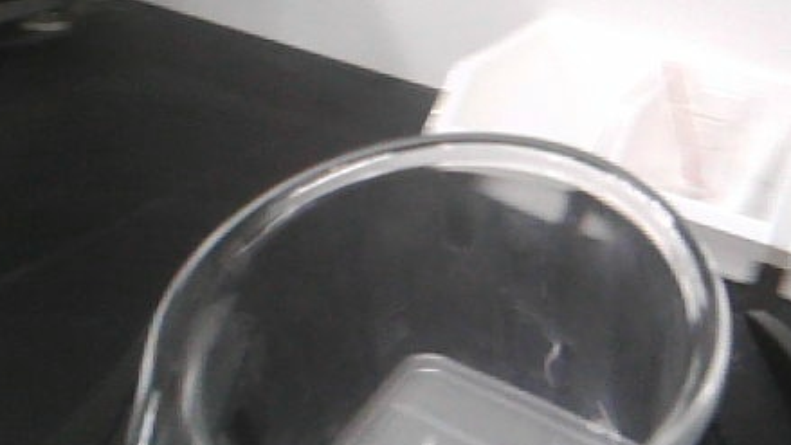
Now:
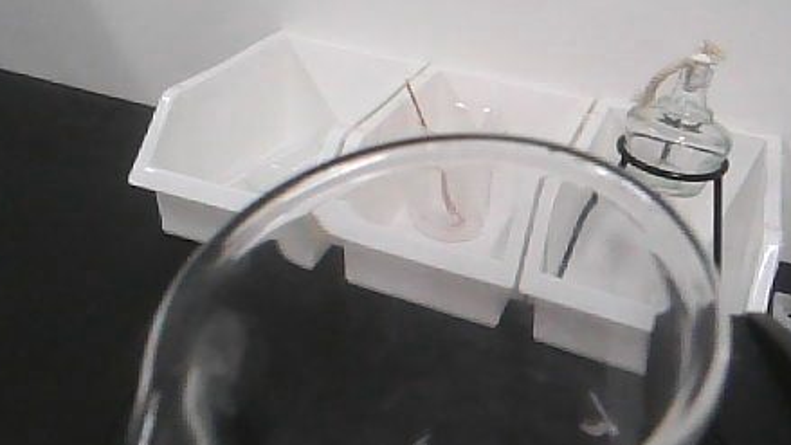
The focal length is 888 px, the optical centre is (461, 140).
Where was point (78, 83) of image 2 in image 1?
[352, 57]
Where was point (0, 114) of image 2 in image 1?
[297, 78]
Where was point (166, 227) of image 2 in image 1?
hidden
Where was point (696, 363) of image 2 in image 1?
on the gripper
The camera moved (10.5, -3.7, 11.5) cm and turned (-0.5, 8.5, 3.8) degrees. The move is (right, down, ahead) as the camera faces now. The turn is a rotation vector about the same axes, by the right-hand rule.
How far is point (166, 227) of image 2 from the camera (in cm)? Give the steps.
Same point in image 1: hidden, so can't triangulate
Depth: about 71.0 cm
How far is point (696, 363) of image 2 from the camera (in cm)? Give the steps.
Same point in image 1: it moves with the camera, so can't triangulate
Depth: about 10.3 cm
